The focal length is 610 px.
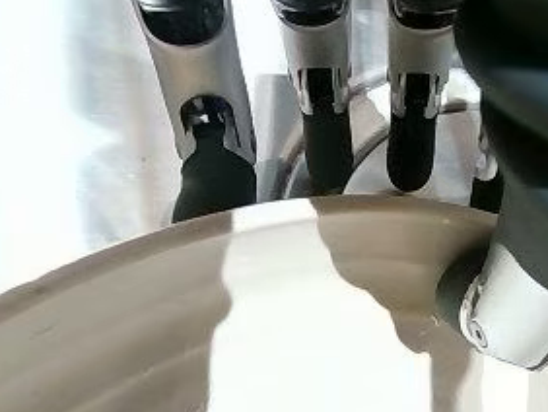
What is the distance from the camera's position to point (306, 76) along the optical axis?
15.6 cm

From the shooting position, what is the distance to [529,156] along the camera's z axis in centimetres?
6.7

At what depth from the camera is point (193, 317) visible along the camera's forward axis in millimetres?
125

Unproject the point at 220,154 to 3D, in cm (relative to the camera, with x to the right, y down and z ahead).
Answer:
(-1.1, -1.1, 14.0)

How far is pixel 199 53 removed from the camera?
13.0 cm

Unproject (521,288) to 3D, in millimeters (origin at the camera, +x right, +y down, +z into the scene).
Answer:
(36, 12, 84)

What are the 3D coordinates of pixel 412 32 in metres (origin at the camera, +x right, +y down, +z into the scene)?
(0.032, -0.039, 0.142)

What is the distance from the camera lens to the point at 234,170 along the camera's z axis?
0.460 ft

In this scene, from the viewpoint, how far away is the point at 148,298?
12.1cm

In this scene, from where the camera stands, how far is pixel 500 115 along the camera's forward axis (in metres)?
0.069

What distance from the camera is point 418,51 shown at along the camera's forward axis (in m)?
0.147

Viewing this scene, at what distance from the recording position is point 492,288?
0.092 m
